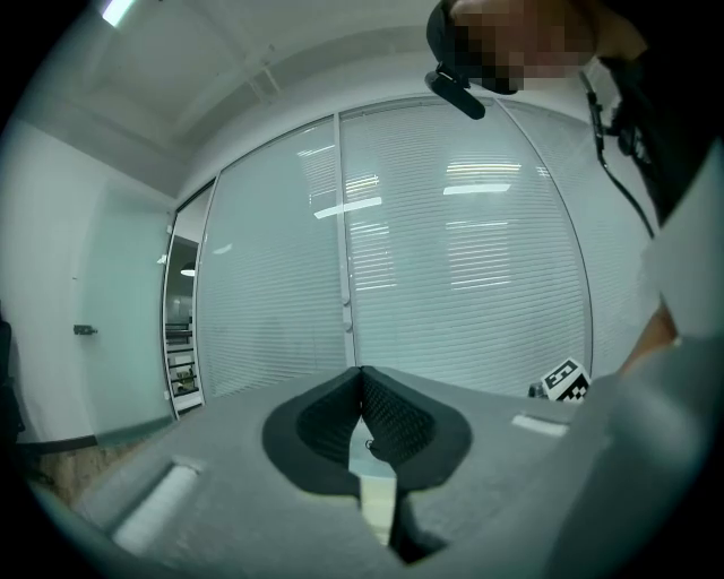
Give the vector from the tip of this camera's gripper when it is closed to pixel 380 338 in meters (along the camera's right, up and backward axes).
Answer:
(0.061, -0.142, -0.511)

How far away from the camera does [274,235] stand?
2.550 ft

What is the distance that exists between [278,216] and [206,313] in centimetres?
76.5

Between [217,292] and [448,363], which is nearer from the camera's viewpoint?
[448,363]

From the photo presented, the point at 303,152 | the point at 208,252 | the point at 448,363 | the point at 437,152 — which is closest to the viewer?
the point at 448,363

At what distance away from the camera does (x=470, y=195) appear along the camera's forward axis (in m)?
0.591

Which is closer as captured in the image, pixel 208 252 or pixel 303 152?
pixel 303 152

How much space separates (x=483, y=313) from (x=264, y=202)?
1186 mm

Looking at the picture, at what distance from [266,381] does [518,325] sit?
1113 millimetres

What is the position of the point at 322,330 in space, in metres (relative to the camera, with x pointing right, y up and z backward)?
(-0.159, -0.178, -0.666)

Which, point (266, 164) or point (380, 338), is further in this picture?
point (266, 164)

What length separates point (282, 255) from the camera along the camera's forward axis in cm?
75.2

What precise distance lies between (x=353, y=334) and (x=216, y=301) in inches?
33.83

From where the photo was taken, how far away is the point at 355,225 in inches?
27.21

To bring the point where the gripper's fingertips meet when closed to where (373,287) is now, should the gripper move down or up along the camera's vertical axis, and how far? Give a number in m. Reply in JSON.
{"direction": "up", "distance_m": 0.050}

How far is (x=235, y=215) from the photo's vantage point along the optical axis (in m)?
0.875

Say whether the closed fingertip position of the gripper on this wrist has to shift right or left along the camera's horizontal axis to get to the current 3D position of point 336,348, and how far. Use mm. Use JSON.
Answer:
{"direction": "left", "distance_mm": 110}

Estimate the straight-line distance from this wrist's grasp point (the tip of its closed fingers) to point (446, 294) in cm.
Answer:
55.8

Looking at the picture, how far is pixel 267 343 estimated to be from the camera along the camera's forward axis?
2.348ft

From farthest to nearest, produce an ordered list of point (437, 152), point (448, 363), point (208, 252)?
point (208, 252), point (437, 152), point (448, 363)

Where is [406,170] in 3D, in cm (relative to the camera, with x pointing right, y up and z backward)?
(20.1, 53.0, -66.9)

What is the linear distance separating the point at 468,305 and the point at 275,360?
2.763ft

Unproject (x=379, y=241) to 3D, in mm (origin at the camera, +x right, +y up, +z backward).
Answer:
(69, 182, -662)

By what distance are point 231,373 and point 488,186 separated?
1.583m

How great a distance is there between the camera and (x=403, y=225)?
2.121ft

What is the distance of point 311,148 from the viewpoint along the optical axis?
2.656ft

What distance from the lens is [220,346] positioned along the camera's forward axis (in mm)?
785
